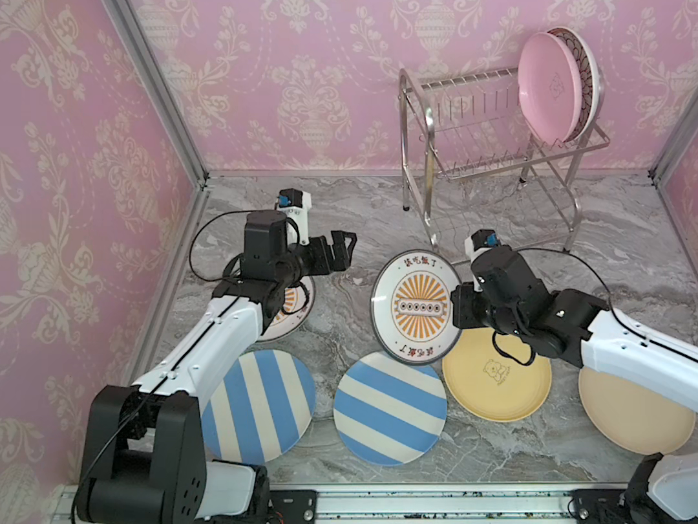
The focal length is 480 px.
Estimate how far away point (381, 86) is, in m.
1.067
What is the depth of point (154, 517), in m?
0.422
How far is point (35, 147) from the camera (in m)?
0.731
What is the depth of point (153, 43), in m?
0.995
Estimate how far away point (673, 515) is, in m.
0.622
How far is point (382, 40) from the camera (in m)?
0.987
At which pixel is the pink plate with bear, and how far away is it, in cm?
(541, 76), 88.9 cm
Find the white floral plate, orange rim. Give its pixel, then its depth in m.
(590, 70), 0.767 m
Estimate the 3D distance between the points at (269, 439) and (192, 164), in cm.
72.2
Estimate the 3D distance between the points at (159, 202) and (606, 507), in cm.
105.4
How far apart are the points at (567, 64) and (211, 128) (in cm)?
83.7
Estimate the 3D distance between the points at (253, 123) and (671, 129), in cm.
101.3
